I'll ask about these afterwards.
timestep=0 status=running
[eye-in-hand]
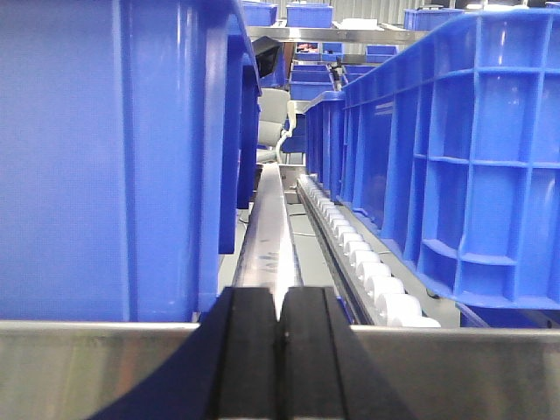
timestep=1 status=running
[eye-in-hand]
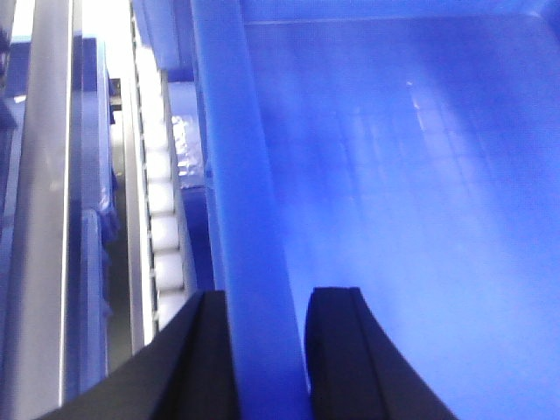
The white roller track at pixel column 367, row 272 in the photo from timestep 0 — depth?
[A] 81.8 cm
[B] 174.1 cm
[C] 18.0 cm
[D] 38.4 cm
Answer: D
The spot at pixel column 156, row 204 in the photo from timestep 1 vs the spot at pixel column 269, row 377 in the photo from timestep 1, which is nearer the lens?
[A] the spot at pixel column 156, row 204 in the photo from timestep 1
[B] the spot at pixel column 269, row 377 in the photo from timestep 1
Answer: B
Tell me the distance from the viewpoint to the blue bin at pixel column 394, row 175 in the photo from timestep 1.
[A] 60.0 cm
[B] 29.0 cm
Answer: B
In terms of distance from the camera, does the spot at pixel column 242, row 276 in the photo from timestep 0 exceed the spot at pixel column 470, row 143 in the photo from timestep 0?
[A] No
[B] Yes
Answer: B
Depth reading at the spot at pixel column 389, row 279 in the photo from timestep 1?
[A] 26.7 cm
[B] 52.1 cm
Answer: A
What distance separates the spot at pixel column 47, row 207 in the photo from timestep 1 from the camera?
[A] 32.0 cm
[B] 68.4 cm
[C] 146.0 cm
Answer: A
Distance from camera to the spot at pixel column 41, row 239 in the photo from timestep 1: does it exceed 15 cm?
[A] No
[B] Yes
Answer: B
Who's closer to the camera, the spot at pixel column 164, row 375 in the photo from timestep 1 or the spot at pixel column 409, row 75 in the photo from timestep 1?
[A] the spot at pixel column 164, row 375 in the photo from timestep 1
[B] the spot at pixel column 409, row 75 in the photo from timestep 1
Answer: A
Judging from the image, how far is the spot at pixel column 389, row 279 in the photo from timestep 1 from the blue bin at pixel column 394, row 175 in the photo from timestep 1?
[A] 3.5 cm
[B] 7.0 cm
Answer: B
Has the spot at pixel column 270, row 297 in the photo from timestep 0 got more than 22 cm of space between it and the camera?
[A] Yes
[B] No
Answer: B
